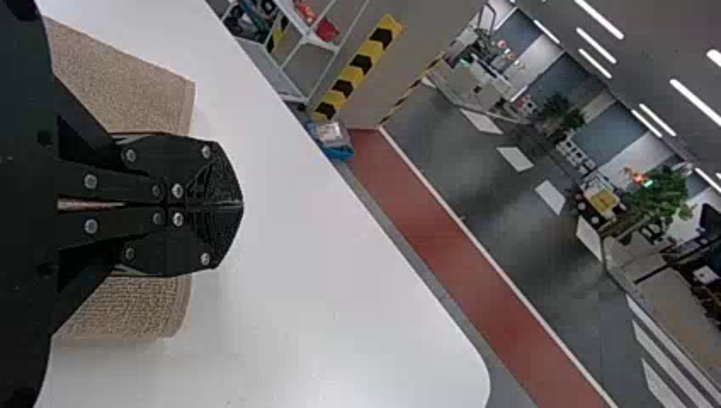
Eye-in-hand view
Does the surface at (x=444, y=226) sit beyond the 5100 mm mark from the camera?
nope
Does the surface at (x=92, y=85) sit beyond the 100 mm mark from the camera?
yep
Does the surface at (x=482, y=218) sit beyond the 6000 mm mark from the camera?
nope
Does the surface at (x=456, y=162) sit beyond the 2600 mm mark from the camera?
yep
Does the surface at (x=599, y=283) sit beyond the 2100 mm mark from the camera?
yep
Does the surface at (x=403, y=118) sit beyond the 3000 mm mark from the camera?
yep
